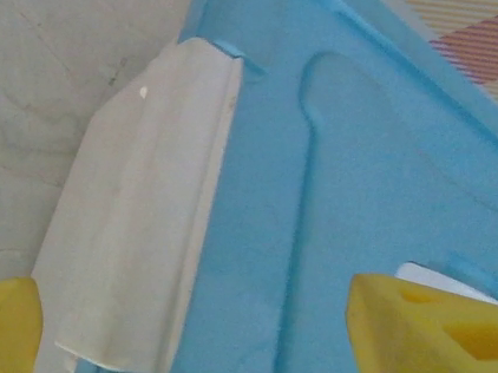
Straight-line range from the fingertips to the white latch at (143, 217): 33 millimetres.
